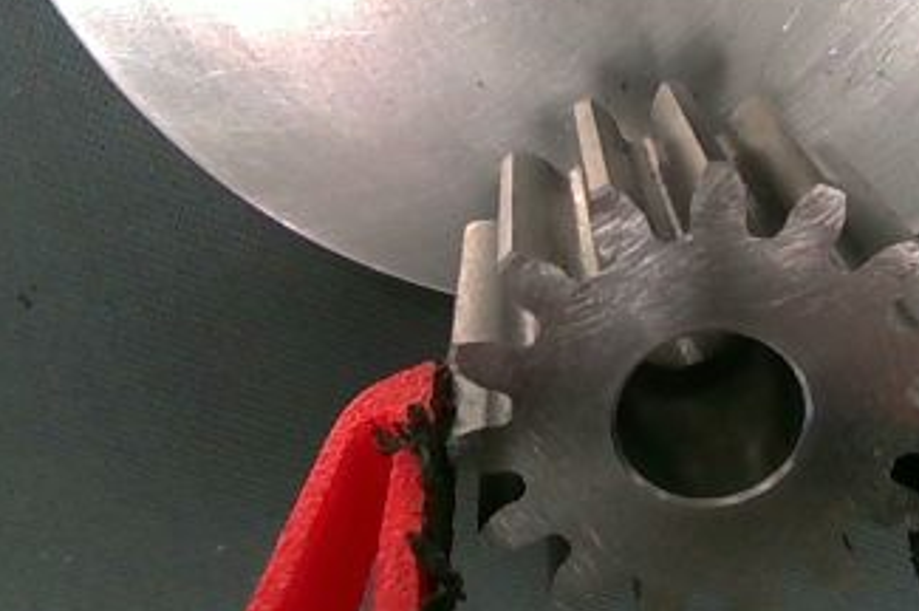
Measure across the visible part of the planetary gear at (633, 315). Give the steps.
Real size ≈ 4.1 cm
Endpoints: (500, 182), (850, 532)
Size in the image = √((850 − 500)² + (532 − 182)²) = 495 px
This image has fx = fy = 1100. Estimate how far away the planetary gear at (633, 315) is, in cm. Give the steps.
Depth = focal length × real size / size in the image = 1100 × 4.1 / 495 = 9.1 cm
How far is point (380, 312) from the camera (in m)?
0.135
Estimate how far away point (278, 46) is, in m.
0.114
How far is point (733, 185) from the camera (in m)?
0.080
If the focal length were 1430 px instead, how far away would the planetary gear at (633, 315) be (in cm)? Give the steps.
Depth = focal length × real size / size in the image = 1430 × 4.1 / 495 = 11.8 cm
